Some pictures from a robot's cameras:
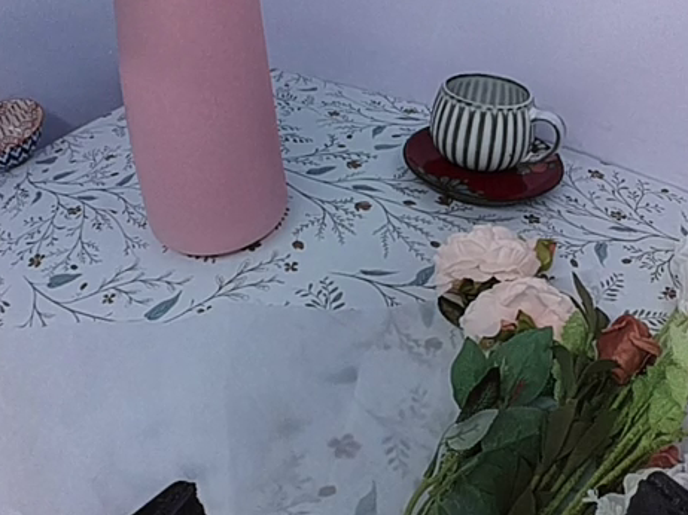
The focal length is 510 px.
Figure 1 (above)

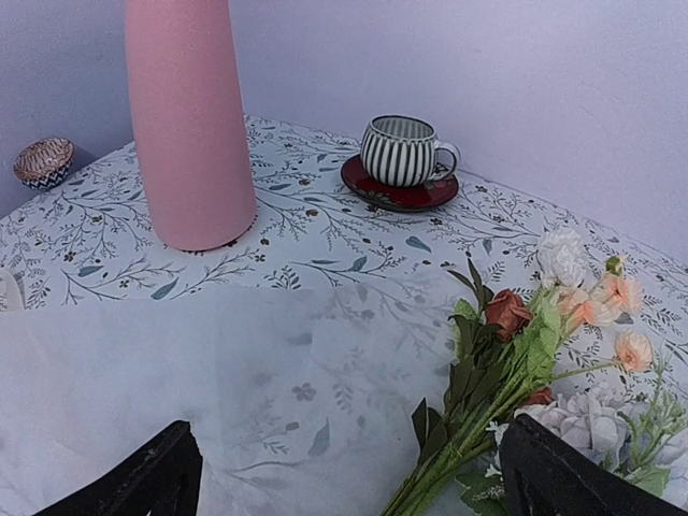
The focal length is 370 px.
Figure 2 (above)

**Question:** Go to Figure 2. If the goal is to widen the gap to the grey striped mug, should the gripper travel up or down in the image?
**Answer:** down

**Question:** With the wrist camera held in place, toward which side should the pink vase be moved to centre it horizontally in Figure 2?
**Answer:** right

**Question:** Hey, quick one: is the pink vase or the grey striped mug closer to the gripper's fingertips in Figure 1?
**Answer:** the pink vase

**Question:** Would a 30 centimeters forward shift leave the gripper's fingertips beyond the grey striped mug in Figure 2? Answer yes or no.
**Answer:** no

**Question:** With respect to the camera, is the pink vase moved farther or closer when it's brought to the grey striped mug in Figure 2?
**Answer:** farther

